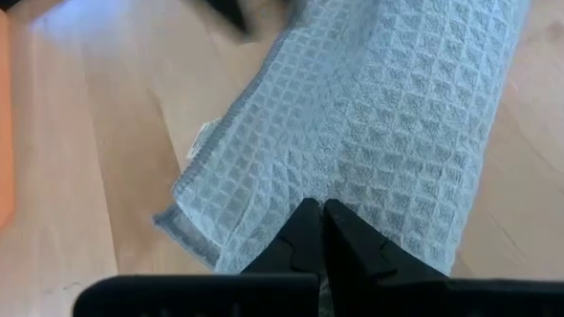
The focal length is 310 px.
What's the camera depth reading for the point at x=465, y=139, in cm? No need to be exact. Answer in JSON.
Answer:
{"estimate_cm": 12}
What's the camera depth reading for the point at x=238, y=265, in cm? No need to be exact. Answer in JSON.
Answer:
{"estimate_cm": 13}
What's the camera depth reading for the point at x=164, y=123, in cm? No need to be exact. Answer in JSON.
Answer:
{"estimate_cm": 18}
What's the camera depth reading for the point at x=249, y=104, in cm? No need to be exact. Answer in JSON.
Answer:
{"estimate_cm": 16}
